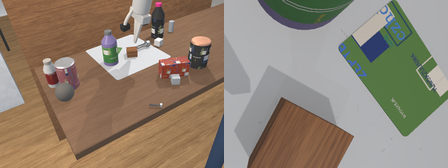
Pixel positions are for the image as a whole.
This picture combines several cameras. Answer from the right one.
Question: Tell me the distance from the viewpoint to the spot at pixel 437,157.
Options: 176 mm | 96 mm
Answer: 176 mm

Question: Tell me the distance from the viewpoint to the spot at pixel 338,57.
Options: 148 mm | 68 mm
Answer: 148 mm

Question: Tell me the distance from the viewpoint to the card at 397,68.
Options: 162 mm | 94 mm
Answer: 162 mm

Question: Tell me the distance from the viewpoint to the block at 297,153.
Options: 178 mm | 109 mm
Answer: 109 mm

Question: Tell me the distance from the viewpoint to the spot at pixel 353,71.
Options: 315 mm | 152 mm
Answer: 152 mm

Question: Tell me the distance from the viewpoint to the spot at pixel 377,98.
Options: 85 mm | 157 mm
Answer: 157 mm

